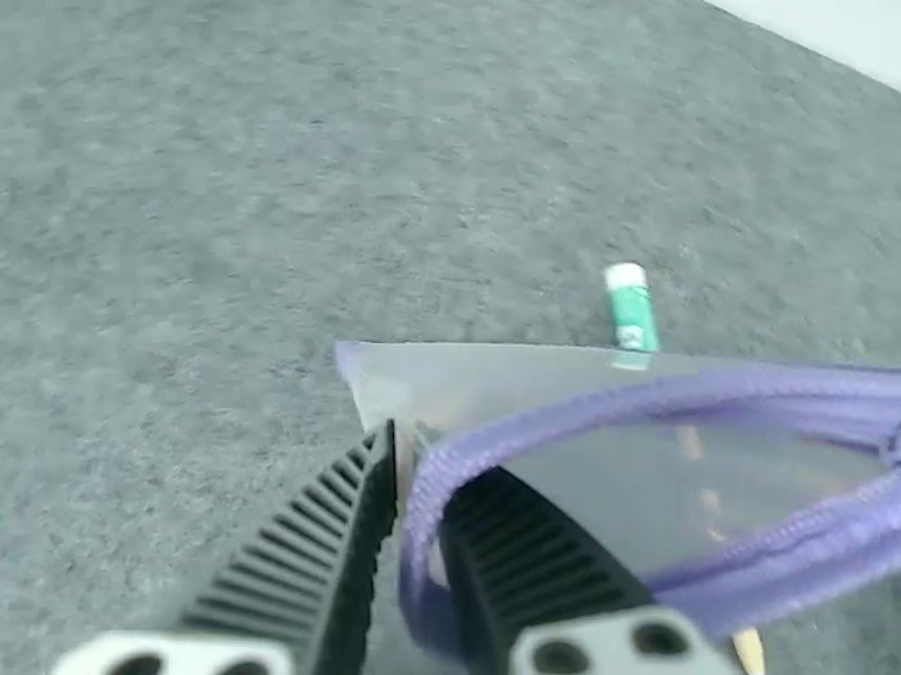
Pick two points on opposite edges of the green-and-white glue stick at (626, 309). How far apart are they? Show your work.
Real span ≈ 2.0 cm
Endpoints: (612, 312), (651, 304)
Span in pixels = √((651 − 612)² + (312 − 304)²) = 40 px
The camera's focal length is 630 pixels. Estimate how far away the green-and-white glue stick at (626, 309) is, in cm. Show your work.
Depth = focal length × real span ÷ span in pixels = 630 × 2.0 ÷ 40 = 31.5 cm
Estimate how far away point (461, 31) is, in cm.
40.0
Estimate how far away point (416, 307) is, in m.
0.321
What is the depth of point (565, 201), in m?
0.364
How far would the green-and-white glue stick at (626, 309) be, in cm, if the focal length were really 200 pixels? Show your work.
Depth = focal length × real span ÷ span in pixels = 200 × 2.0 ÷ 40 = 10.0 cm
